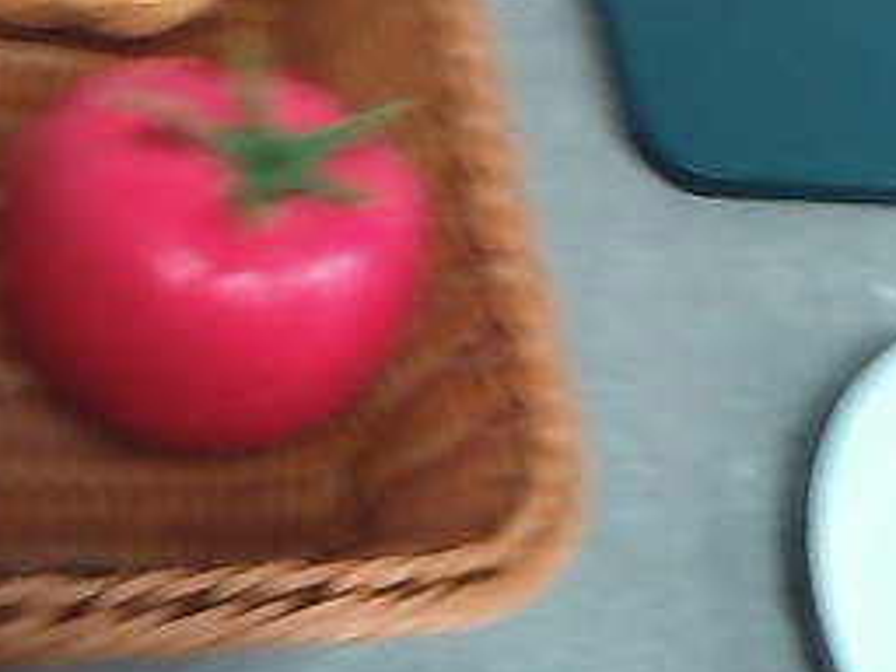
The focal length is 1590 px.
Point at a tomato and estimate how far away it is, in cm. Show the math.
Pixel: (211, 239)
Edges: (1, 255), (425, 255)
Apparent size = 425 - 1 = 424 px
True size: about 8.1 cm
Distance = focal length * true size / apparent size = 1590 * 8.1 / 424 = 30.4 cm
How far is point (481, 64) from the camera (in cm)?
36.9
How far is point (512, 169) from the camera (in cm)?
36.0
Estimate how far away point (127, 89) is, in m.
0.306
